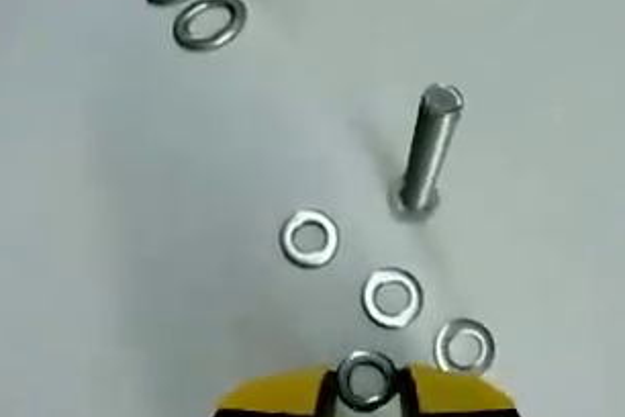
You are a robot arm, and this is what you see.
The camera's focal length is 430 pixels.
Query: What's the minimum gripper opening that fits around the silver washer seen at (x=387, y=276)? No need to be exact.
Result: Approx. 19 millimetres.
Query: How far back from the lens is the silver washer seen at (x=387, y=276)? No need to be exact.
Result: Approx. 136 millimetres.
